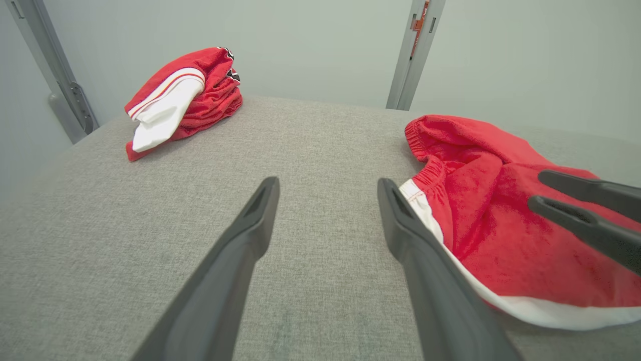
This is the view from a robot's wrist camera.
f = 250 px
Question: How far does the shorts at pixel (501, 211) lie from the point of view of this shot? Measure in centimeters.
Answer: Roughly 19.5 centimeters.

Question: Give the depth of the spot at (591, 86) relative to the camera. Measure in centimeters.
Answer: The depth is 68.2 centimeters.

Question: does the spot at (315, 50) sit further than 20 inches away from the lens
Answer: Yes

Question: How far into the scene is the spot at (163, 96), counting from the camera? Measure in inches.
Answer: Somewhere near 11.4 inches.

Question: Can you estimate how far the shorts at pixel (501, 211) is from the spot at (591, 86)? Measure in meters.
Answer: It comes to 0.861 meters.

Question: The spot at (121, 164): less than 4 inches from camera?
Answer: No

